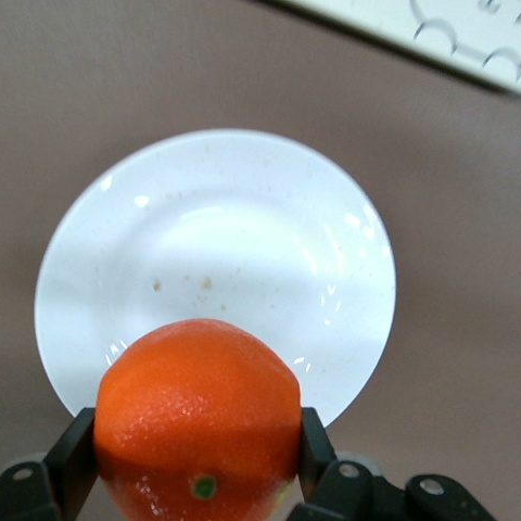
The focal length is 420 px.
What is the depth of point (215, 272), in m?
0.279
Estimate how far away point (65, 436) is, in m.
0.132
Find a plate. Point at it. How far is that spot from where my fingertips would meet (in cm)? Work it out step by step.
Where the fingertips would meet: at (198, 424), depth ≈ 16.4 cm
Plate: at (241, 228), depth ≈ 27.2 cm
Ahead = object depth - fingertip depth = 27.2 - 16.4 = 10.8 cm
Right of the fingertips ≈ 2.1 cm
Down from the fingertips ≈ -8.6 cm
Distance = √(ahead² + right² + down²) = √(10.8² + 2.1² + (-8.6)²) = 14.0 cm
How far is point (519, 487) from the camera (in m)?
0.414
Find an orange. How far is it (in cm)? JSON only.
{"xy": [198, 422], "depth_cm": 12.3}
